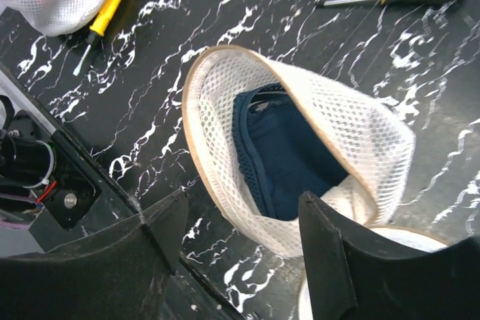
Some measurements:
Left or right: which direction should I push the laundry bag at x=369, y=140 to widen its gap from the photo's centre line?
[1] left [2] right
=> 2
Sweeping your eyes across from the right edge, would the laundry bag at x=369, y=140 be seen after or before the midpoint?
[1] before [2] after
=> 1
